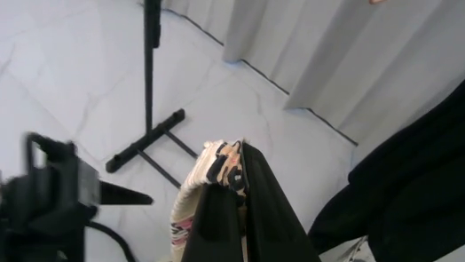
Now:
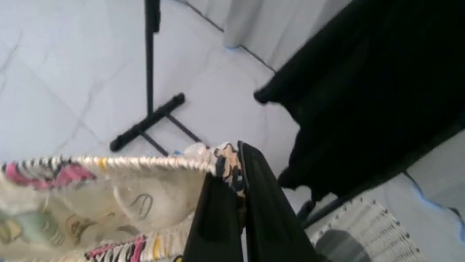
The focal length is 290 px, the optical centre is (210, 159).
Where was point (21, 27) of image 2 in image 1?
[14, 42]
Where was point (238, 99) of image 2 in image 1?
[240, 114]
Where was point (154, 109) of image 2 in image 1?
[153, 126]
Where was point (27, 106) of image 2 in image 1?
[18, 124]
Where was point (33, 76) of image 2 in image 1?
[25, 93]
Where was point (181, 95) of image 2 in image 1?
[181, 111]
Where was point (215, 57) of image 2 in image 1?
[215, 71]
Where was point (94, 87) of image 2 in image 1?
[90, 104]
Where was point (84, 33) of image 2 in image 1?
[80, 47]
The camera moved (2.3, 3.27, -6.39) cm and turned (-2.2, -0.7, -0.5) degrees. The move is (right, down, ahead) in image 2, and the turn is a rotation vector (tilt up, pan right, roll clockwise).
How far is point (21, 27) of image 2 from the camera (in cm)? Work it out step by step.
Match in image 1: (14, 42)
Lens distortion: small
With the camera's turn undone = (14, 42) rotated by (2.2, 0.7, 0.5) degrees = (17, 28)
Disparity in x = 17 - 21 = -4 px, too small to triangulate
Estimated depth: about 132.4 cm
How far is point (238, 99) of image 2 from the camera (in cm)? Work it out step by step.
Match in image 1: (240, 114)
Lens distortion: small
With the camera's turn undone = (240, 114) rotated by (2.2, 0.7, 0.5) degrees = (244, 103)
Disparity in x = 244 - 238 = 6 px, too small to triangulate
Estimated depth: about 135.9 cm
